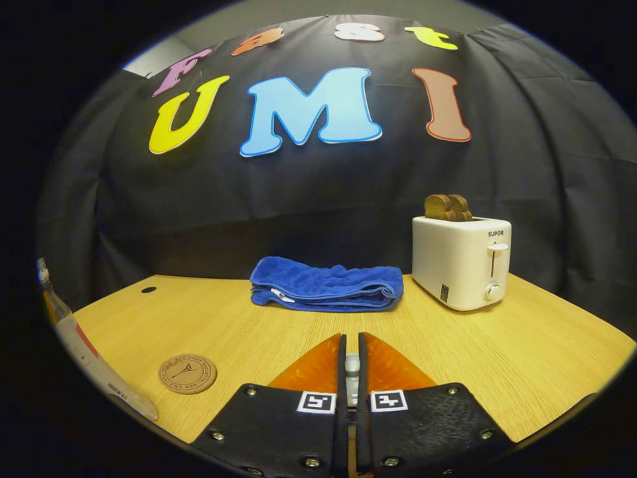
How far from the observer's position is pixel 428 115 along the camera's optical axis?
1.406 feet

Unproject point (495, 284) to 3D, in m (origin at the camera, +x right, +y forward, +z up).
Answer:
(0.282, 0.243, -0.083)

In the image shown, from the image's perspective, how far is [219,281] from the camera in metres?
0.548

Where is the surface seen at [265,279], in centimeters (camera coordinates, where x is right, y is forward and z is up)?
(-12.4, 46.1, -10.4)

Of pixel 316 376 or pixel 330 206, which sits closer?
pixel 316 376

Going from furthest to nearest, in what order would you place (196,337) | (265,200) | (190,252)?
(190,252) > (265,200) > (196,337)

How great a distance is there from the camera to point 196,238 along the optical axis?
1.766 feet

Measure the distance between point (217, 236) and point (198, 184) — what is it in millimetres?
174

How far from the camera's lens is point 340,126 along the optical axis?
1.482 feet

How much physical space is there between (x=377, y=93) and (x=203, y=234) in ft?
2.138

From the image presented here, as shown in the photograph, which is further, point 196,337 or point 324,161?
point 324,161

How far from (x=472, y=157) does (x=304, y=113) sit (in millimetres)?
484

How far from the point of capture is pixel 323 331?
289mm

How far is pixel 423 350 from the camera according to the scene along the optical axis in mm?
209

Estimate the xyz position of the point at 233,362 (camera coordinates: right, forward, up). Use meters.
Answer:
(-0.120, 0.214, -0.179)

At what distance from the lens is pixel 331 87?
43.5cm

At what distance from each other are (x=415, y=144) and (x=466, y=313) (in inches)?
18.18

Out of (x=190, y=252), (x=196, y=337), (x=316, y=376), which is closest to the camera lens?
(x=316, y=376)

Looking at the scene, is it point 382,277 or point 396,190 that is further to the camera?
point 396,190

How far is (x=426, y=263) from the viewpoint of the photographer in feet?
1.241

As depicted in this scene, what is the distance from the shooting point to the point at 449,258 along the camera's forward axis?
28.8 cm

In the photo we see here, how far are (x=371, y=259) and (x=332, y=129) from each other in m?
0.386

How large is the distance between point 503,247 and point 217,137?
0.715 m
